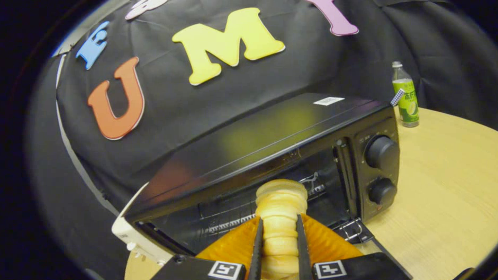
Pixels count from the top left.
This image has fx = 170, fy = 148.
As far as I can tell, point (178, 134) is 524 mm from the camera.
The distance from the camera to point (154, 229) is 164 mm.
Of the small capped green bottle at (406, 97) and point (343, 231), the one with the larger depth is the small capped green bottle at (406, 97).
